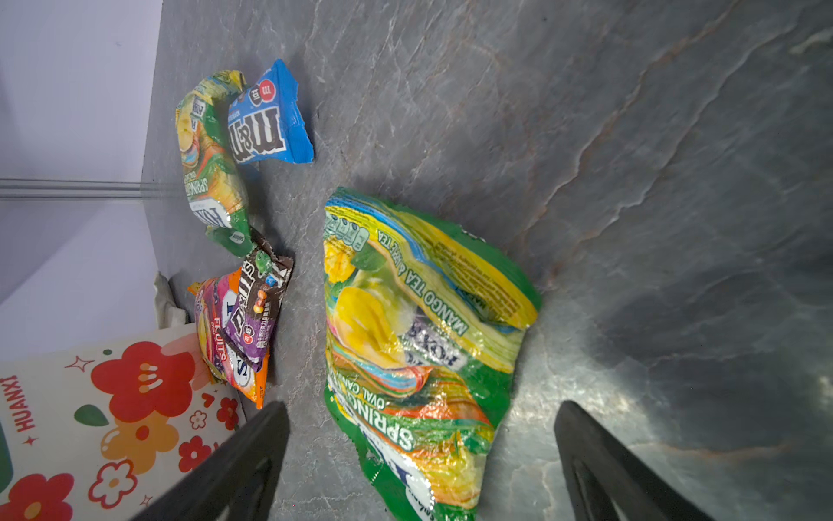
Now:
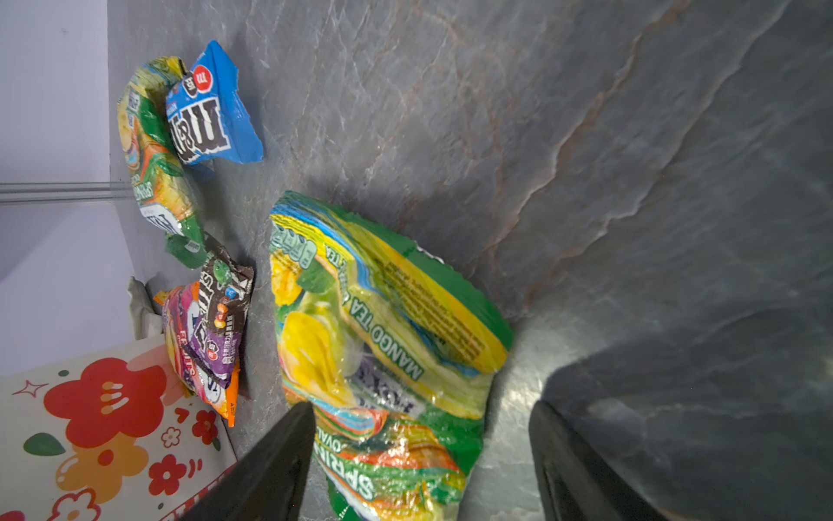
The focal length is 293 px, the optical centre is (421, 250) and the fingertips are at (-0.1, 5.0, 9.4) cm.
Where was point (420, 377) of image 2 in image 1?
[465, 332]
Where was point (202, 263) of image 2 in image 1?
[247, 252]
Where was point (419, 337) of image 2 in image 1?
[464, 301]
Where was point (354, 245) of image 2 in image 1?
[407, 229]
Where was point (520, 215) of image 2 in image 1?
[548, 206]
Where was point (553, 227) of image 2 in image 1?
[575, 215]
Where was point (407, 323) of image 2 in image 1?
[454, 290]
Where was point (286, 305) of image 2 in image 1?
[340, 281]
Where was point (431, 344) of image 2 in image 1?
[473, 308]
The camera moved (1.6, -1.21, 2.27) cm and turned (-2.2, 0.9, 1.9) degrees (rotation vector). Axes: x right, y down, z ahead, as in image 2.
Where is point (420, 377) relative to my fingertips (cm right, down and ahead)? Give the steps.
Same point in image 1: (465, 332)
Lens distortion: small
Without the rotation = (465, 332) rotated by (2.2, -0.9, -1.9) degrees = (462, 318)
Parallax in y = 318 − 377 = -59 px
Pixels from centre = 318 − 250 = 68 px
Depth = (focal length × move down − pixels from centre × move ahead) / parallax = (293 × (-1.21) − 68 × 2.27) / (-59) = (-354.53 − 154.36) / (-59) = -508.89 / (-59) = 8.6 cm
Right of the camera ≈ 0.0 cm
Down from the camera ≈ 3.5 cm
From the fingertips = (right, down, depth) − fingertips = (0.0, 3.5, 8.6) − (-0.1, 5.0, 9.4) = (0.1, -1.5, -0.8) cm
Between the fingers? maybe
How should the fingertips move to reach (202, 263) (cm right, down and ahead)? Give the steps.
Same point in image 1: (247, 252)
Lens distortion: small
Without the rotation = (247, 252) rotated by (2.2, -0.9, -1.9) degrees = (241, 247)
Parallax in x = 241 − 202 = 39 px
Pixels from centre = 241 − 421 = -180 px
Depth = (focal length × move right − pixels from centre × move ahead) / parallax = (293 × 1.6 − (-180) × 2.27) / 39 = (468.8 − (-408.6)) / 39 = 877.4 / 39 = 22.5 cm
Right of the camera = (x − centre x) × depth / focal length = (202 − 421) × 22.5 / 293 = -16.8 cm
Down from the camera = (y − centre y) × depth / focal length = (263 − 250) × 22.5 / 293 = 1.0 cm
From the fingertips = (right, down, depth) − fingertips = (-16.8, 1.0, 22.5) − (-0.1, 5.0, 9.4) = (-16.7, -4.0, 13.1) cm
Between the fingers? no
